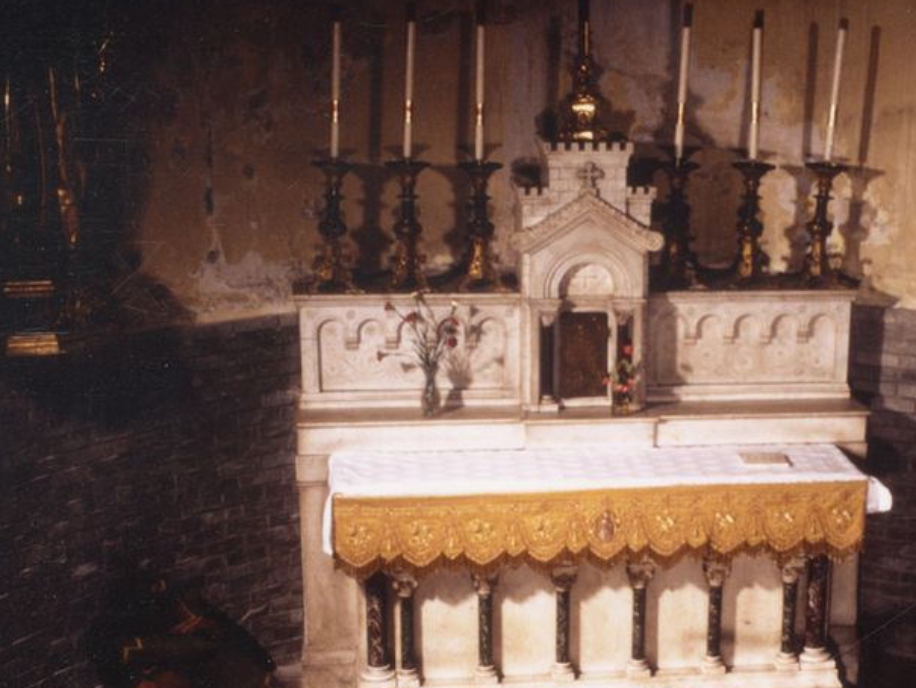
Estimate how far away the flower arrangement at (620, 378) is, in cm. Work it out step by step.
Opposite edges: (622, 343), (622, 414)
Real span: about 37.9 cm
Span in the image = 414 - 343 = 71 px
Focal length: about 1440 px
Depth = focal length * real span / span in the image = 1440 * 37.9 / 71 = 768.7 cm
